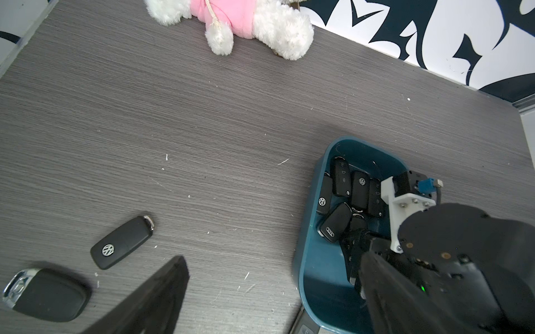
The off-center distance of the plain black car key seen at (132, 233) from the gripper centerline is 7 in to the left.
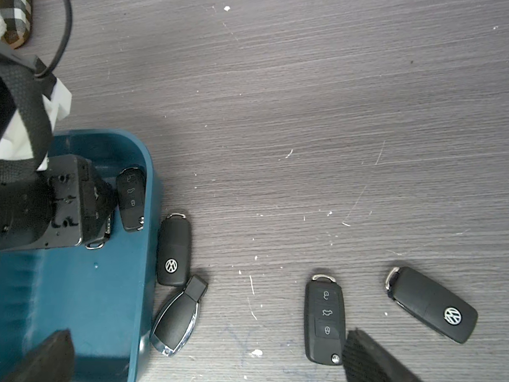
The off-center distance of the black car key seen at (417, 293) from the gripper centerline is 7 in to the right.
